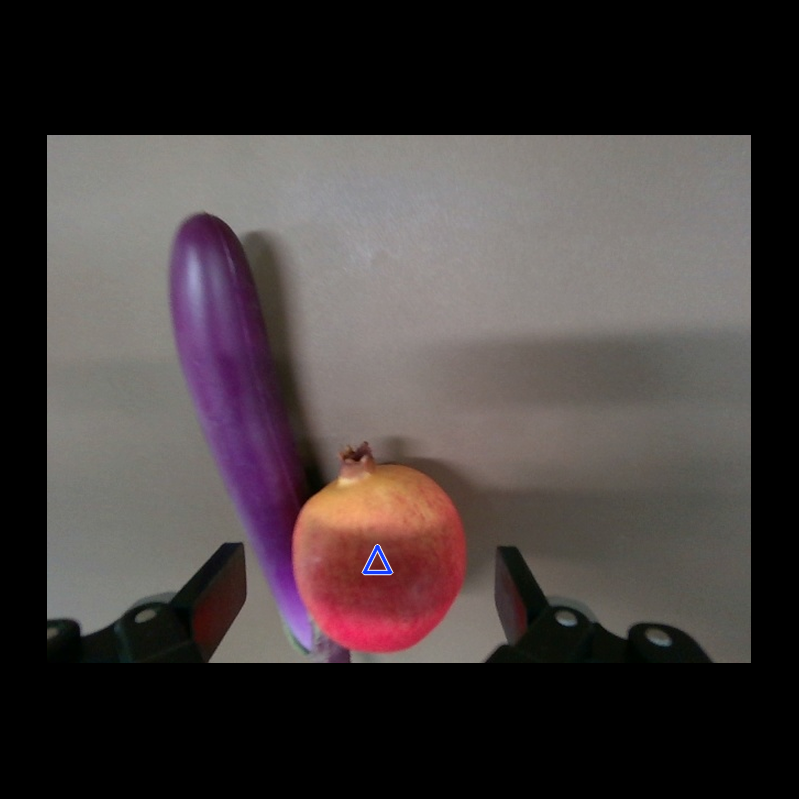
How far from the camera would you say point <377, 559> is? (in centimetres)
15.8 cm
